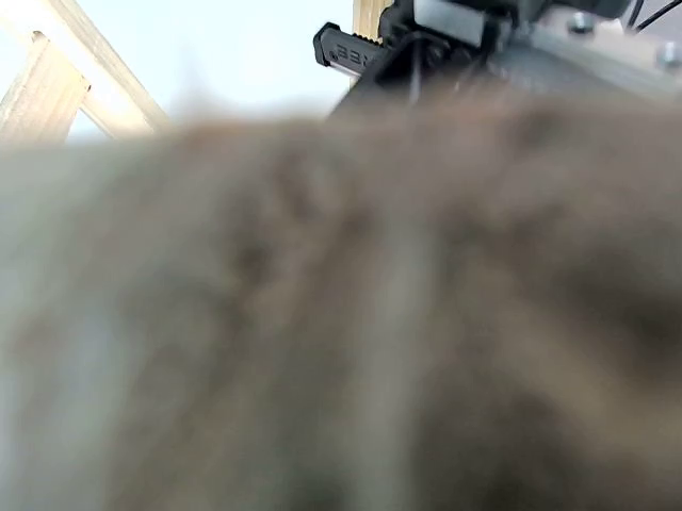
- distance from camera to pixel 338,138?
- Close to 0.079 m.
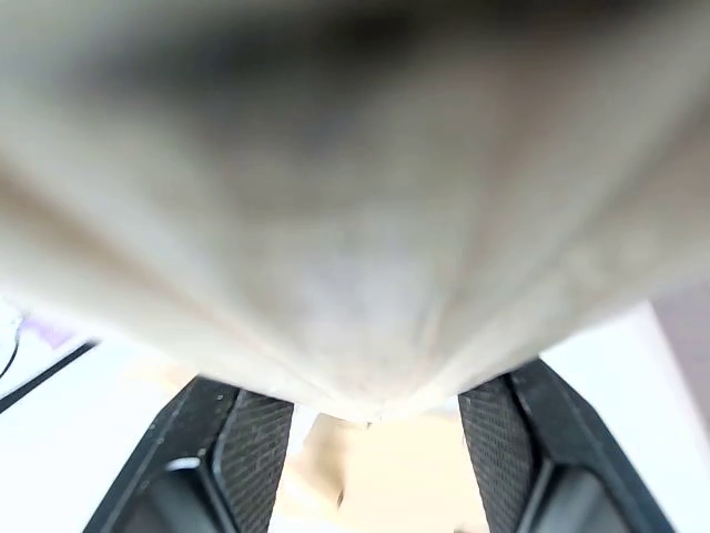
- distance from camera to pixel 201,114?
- Close to 0.084 m.
